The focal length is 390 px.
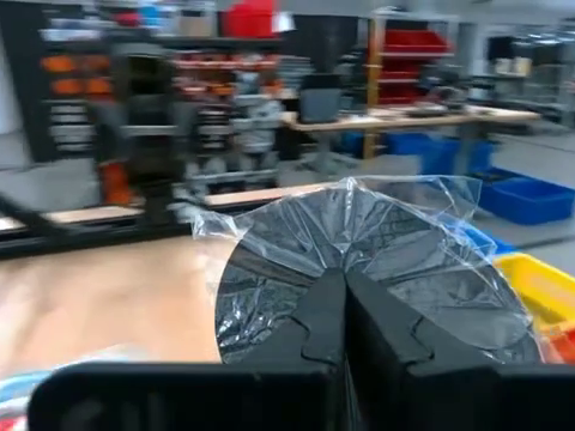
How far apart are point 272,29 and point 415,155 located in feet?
7.688

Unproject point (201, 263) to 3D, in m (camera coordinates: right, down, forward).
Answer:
(-0.114, 0.065, 0.520)

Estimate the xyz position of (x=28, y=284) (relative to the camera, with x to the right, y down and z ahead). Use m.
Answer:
(-0.316, 0.084, 0.480)

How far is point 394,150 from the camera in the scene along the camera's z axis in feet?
13.140

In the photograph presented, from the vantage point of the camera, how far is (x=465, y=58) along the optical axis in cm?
498.2

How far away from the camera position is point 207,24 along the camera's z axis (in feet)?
6.766

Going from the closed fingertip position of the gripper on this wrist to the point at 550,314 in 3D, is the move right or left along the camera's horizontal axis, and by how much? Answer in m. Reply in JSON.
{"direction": "right", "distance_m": 0.238}

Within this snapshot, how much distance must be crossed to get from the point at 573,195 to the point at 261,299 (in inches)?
130.20

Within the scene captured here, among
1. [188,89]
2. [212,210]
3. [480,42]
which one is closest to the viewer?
[212,210]

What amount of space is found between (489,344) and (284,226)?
6.9 cm

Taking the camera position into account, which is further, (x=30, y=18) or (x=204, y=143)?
(x=30, y=18)

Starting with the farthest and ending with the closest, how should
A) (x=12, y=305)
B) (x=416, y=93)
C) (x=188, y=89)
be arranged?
(x=416, y=93), (x=188, y=89), (x=12, y=305)

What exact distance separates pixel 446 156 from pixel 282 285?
3289 millimetres

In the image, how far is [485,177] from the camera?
3094 mm

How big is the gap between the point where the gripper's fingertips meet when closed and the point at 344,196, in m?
0.031

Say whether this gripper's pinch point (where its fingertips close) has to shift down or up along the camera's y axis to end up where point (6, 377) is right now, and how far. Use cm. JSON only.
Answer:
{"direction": "down", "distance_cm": 12.0}

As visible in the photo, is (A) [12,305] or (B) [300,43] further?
(B) [300,43]

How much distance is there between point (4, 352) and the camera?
36.6 centimetres

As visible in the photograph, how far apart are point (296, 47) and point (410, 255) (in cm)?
437.2

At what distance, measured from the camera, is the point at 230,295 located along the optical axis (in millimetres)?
118

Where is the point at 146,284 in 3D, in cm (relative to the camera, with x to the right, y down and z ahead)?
(-17.0, 8.4, 47.5)

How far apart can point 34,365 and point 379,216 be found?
0.365m

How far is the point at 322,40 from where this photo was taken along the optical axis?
413.7 cm

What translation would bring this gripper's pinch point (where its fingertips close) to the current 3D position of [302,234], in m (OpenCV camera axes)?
(-0.010, -0.013, 0.013)

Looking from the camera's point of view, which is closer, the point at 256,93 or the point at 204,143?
the point at 204,143

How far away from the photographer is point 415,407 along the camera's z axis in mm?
54

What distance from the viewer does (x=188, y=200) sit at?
24.37 inches
